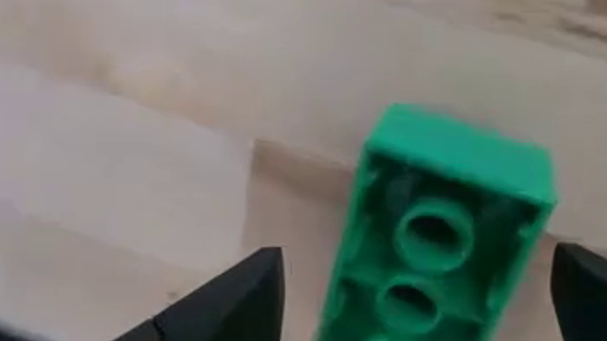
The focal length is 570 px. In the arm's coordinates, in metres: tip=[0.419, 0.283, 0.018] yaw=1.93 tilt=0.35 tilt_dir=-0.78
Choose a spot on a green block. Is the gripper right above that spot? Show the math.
Green block: at (454, 195)
Where the gripper would land: (425, 266)
Gap right in the picture: about 0.005 m
Gap up in the picture: about 0.018 m
Picture right, in the arm's axes = (cos(yaw), sin(yaw)) = (cos(1.93), sin(1.93)) = (-0.352, 0.936)
Picture up, in the arm's axes = (-sin(yaw), cos(yaw)) = (-0.936, -0.352)
Move = gap right * picture right + gap up * picture up = 0.005 * (-0.352, 0.936) + 0.018 * (-0.936, -0.352) = (-0.019, -0.002) m
New position = tip + move = (0.419, 0.283) + (-0.019, -0.002) = (0.400, 0.281) m
Distance to move = sqrt((-0.019)^2 + (-0.002)^2) = 0.019 m
Lined up (within 0.02 m)? 0.019 < 0.02, so yes
